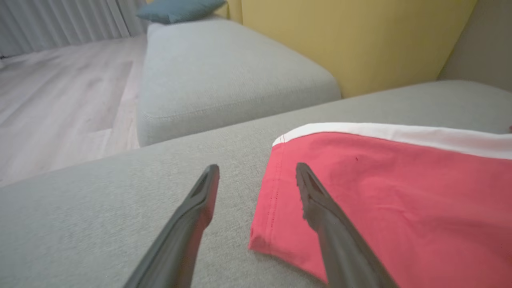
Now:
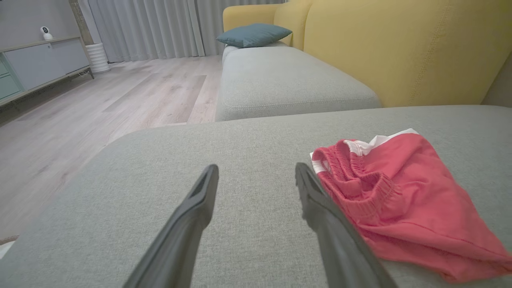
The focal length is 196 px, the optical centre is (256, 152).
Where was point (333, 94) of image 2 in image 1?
[285, 83]
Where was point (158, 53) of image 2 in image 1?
[69, 37]
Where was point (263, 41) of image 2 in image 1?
[195, 15]
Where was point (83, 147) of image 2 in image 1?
out of view
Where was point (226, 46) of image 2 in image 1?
[150, 23]
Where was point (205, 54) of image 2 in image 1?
[130, 34]
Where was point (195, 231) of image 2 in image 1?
on the gripper
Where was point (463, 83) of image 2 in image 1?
[424, 57]
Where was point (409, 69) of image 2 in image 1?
[369, 44]
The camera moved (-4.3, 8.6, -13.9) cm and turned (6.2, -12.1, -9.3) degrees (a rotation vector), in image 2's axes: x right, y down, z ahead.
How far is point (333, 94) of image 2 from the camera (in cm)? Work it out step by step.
Same point in image 1: (285, 83)
Lens distortion: small
Corrected for the turn = (285, 83) rotated by (-6.2, 12.1, 9.3) degrees = (337, 112)
Parallax in y = 112 - 94 = 18 px
Pixels from centre = 112 - 152 = -40 px
Depth = (focal length * move down - pixels from centre * move ahead) / parallax = (196 * 8.6 - (-40) * (-13.9)) / 18 = (1685.6 - 556) / 18 = 1129.6 / 18 = 62.8 cm
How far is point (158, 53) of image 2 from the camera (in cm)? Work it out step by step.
Same point in image 1: (69, 37)
Lens distortion: too large to triangulate
Depth ≈ 332.5 cm
